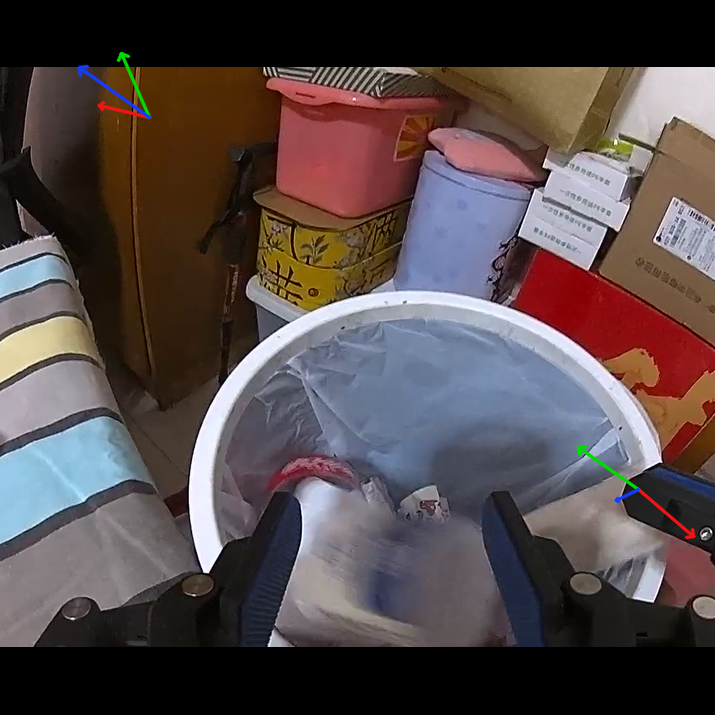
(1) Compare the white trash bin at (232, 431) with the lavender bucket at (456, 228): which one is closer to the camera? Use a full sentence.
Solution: Between the white trash bin at (232, 431) and the lavender bucket at (456, 228), the lens is nearest to the white trash bin.
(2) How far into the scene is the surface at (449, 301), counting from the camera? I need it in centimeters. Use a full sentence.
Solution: The picture puts the surface at (449, 301) at a depth of 27.0 centimetres.
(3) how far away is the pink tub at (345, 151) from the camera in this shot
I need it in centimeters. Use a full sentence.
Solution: Relative to the camera, the pink tub at (345, 151) sits at a depth of 57.8 centimetres.
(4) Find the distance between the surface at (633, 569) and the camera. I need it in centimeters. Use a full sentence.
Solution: Seen from the camera, the surface at (633, 569) lies at a depth of 15.4 centimetres.
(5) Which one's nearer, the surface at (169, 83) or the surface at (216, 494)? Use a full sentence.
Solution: Of the surface at (169, 83) and the surface at (216, 494), the lower depth value goes to the surface at (216, 494).
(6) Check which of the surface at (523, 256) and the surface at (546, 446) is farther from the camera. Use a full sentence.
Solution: Depth comparison of the surface at (523, 256) and the surface at (546, 446): the farther is the surface at (523, 256).
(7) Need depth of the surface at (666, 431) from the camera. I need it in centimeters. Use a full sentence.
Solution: In this image, the depth of the surface at (666, 431) is roughly 57.7 centimetres.
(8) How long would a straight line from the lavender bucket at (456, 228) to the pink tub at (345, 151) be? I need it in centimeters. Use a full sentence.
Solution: The direct distance between the lavender bucket at (456, 228) and the pink tub at (345, 151) works out to 20.2 centimetres.
